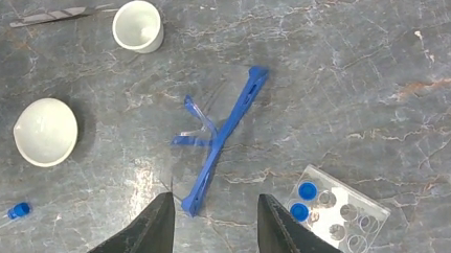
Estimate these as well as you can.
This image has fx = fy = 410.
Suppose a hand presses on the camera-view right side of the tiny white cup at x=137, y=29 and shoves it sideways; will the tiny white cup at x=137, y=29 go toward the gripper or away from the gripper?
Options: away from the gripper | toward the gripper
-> away from the gripper
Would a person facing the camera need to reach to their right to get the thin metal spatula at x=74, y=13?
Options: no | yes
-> yes
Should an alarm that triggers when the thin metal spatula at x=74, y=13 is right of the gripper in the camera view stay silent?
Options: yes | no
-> yes
